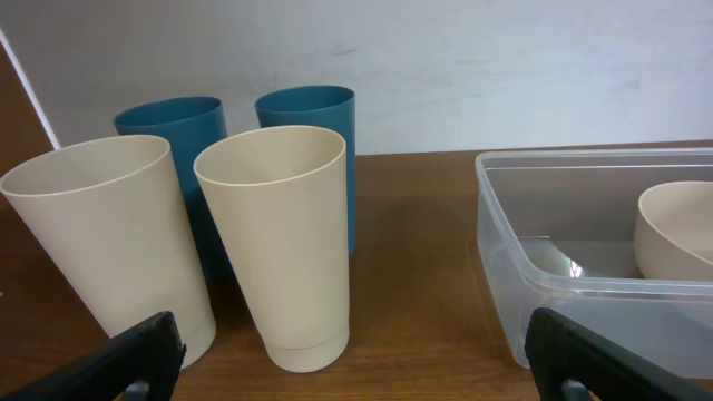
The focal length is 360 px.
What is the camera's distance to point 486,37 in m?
0.536

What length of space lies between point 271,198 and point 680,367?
0.287 meters

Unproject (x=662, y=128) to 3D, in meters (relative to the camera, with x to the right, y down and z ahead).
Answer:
(0.508, -0.121, 0.596)

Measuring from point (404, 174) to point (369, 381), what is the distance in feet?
1.129

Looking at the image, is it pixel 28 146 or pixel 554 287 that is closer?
pixel 554 287

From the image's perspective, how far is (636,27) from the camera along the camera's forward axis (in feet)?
1.719

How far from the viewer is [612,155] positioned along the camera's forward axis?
341 mm

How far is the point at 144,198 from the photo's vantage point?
208mm

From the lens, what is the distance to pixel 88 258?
0.680 feet

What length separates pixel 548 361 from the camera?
0.085m

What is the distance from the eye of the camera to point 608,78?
56.0cm

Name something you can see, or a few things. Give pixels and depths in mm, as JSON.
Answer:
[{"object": "packed bowl", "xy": [677, 227], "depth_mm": 343}, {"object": "container", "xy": [524, 277], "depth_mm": 221}]

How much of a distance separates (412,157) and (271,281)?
43.4 centimetres

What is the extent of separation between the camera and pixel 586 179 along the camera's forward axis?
35.4cm

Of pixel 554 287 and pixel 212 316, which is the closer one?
pixel 554 287

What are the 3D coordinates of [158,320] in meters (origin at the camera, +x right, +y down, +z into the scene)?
(-0.048, 0.029, 0.086)

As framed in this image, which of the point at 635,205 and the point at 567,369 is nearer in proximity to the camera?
the point at 567,369

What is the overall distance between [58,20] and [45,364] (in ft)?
1.678
